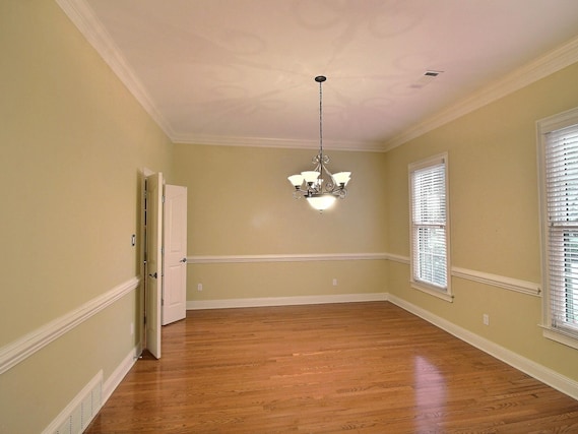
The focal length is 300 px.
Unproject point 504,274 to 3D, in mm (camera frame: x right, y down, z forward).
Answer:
(2263, 610, 3147)

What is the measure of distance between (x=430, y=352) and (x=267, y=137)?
394cm

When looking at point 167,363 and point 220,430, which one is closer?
point 220,430

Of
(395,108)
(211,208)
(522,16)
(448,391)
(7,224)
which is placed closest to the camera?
(7,224)

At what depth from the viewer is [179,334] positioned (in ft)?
13.0

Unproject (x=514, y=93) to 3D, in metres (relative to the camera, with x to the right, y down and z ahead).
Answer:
(2.28, -1.25, 3.03)

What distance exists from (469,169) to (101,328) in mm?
4146

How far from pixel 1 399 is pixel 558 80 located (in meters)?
4.39

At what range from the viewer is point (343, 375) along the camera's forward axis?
114 inches

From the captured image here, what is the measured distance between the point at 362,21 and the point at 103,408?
354cm

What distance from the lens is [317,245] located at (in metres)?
5.50

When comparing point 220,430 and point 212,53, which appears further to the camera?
point 212,53

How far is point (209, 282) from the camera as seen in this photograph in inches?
202

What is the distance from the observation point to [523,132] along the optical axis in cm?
293

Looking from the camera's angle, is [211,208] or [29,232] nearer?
[29,232]

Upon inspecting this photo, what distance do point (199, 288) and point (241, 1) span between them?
13.9 feet

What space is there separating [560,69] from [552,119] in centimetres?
42

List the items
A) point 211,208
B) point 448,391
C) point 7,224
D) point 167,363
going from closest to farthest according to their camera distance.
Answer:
point 7,224, point 448,391, point 167,363, point 211,208

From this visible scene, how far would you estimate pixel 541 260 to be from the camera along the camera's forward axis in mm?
2738

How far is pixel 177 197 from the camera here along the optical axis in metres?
4.52

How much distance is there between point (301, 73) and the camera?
296 cm

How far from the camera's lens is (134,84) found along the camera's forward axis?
121 inches

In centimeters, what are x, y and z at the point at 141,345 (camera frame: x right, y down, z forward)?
(-168, 146, 346)
